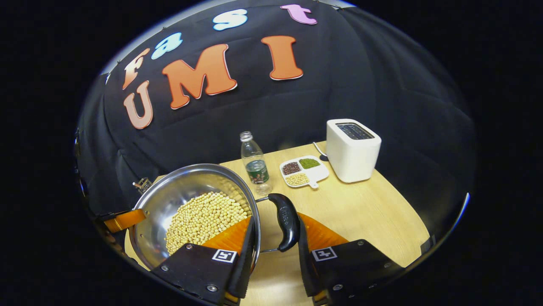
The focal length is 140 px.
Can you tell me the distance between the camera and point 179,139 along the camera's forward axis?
1.897 feet

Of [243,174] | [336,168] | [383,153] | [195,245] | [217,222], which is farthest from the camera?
[383,153]

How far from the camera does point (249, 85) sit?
1.715ft

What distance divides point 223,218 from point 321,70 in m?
0.729

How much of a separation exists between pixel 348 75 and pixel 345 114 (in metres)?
0.255

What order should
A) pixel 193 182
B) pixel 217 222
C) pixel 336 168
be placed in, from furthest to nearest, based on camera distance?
1. pixel 336 168
2. pixel 193 182
3. pixel 217 222

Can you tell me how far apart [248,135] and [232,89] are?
1.179 feet

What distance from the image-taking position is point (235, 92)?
532 millimetres

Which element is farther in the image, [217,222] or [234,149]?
[234,149]

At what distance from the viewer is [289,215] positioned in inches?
4.74

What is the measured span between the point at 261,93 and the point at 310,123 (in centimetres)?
29.7

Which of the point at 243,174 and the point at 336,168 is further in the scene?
the point at 243,174

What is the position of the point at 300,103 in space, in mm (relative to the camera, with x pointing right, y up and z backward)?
(136, 288, -600)

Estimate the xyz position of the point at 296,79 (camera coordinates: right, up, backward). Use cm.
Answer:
(11.2, 40.2, -52.7)

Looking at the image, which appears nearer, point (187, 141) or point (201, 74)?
point (201, 74)

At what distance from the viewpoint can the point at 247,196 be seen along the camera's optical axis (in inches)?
6.22

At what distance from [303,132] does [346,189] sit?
42.3cm

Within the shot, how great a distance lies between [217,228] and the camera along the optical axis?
16.9cm

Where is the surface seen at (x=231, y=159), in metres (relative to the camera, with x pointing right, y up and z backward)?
(-0.222, -0.019, -0.728)

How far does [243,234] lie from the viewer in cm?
9.7

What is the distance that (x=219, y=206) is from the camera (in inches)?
8.11

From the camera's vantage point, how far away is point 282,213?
0.124m

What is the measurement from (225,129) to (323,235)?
0.644 m
